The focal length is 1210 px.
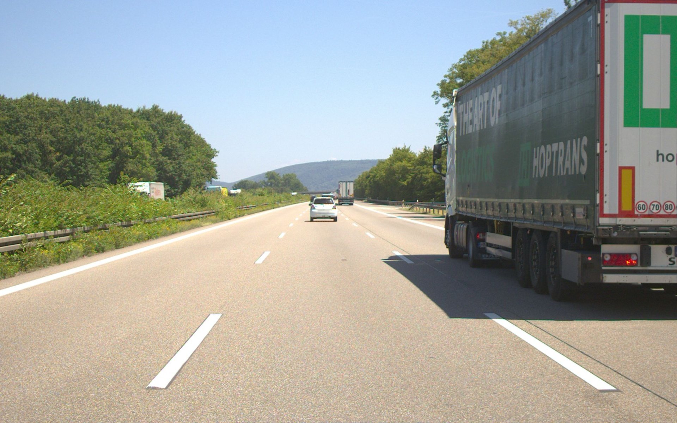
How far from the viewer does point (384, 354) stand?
11.8 metres

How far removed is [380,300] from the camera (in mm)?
17917

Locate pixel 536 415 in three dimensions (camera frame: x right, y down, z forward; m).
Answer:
(1.40, 1.44, 8.43)

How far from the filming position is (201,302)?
17.4m

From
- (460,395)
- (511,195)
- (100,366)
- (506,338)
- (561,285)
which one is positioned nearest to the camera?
(460,395)

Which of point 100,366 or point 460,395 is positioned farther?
point 100,366

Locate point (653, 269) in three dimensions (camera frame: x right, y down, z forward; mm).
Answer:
(3549, 694, 13520)

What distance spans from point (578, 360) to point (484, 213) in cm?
1371

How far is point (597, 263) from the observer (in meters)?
15.0

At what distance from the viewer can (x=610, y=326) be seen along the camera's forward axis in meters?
14.2

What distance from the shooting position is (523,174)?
20.3 metres

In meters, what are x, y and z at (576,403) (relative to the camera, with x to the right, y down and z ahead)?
(1.78, 1.45, 8.96)

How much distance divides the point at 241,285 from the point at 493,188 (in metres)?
5.81

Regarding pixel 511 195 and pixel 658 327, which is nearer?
pixel 658 327

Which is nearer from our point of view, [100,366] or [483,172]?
[100,366]

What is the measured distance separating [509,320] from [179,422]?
7471mm

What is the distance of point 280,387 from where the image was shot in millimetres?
9743

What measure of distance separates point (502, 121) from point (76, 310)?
31.8ft

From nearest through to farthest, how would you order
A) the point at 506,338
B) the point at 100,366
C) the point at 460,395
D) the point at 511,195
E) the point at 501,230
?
1. the point at 460,395
2. the point at 100,366
3. the point at 506,338
4. the point at 511,195
5. the point at 501,230

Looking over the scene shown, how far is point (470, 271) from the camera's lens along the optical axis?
24597mm

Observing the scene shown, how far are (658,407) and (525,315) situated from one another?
669 centimetres

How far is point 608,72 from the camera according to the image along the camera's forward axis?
14539mm

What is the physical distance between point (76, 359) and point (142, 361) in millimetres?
656
